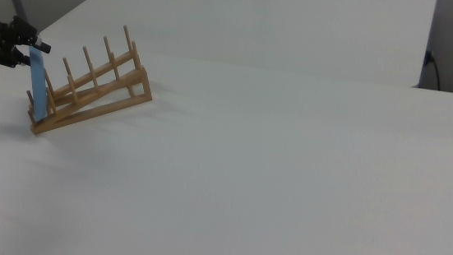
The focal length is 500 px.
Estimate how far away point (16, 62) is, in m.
1.17
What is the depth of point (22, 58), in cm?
116.0
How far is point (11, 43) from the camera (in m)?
1.11
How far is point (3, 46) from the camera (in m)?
1.12
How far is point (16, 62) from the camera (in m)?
1.16
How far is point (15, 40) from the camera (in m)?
1.10
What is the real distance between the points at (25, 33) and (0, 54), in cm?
11.1
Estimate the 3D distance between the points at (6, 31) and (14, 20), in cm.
3.3
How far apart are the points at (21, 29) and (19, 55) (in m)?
0.10
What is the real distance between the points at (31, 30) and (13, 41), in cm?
4.5
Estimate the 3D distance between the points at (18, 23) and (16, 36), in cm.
4.3
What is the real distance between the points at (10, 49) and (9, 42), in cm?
3.0
